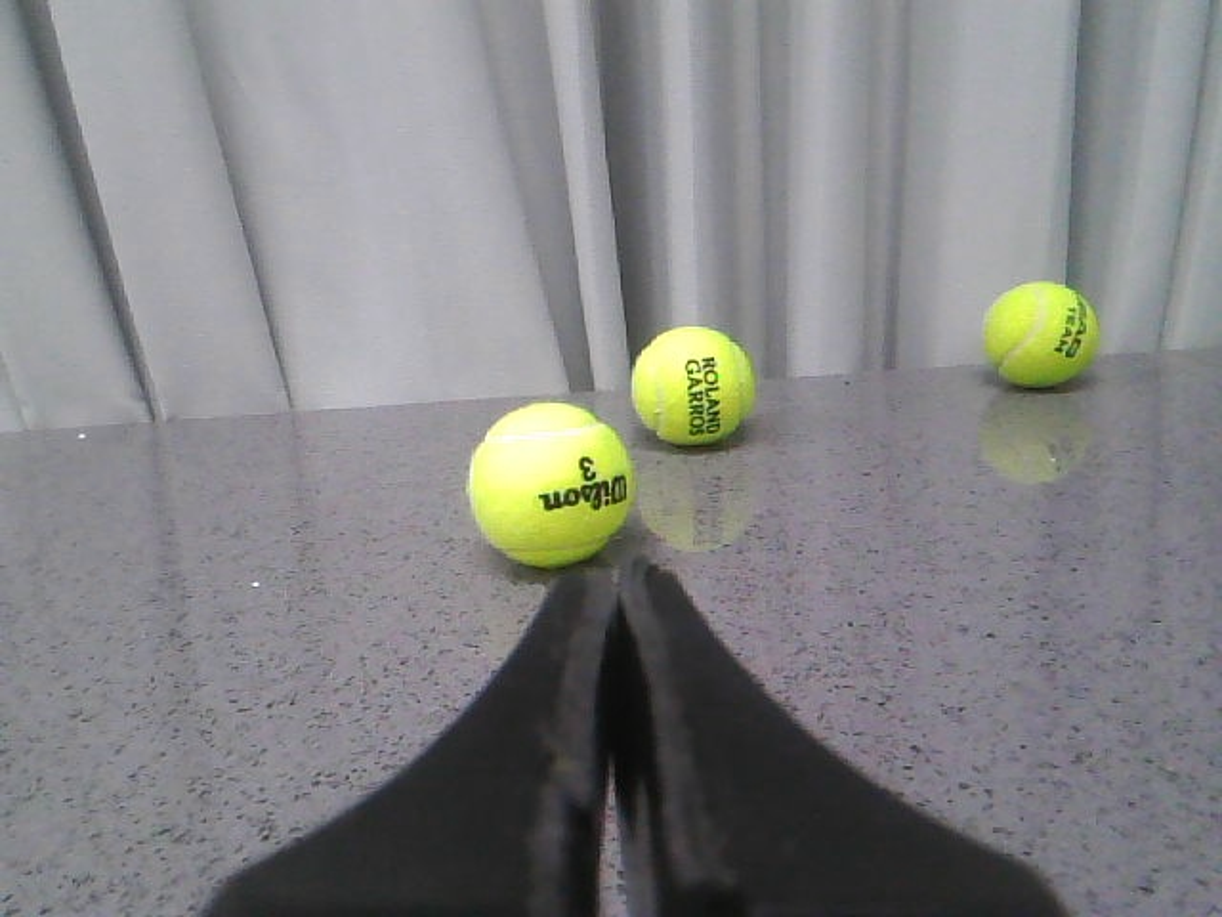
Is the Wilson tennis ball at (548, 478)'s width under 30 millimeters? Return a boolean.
false
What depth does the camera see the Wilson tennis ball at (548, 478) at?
360 millimeters
